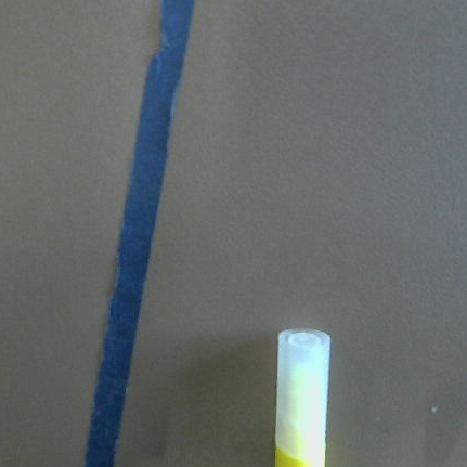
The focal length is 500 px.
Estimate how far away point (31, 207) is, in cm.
15.4
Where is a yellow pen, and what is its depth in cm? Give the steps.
Pixel: (305, 349)
Opposite edges: (276, 417), (326, 419)
Apparent size = √((326 − 276)² + (419 − 417)²) = 50 px
Physical size ≈ 1.5 cm
Distance = focal length × physical size / apparent size = 500 × 1.5 / 50 = 15.0 cm
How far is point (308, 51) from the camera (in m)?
0.143
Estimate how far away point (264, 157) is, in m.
0.149
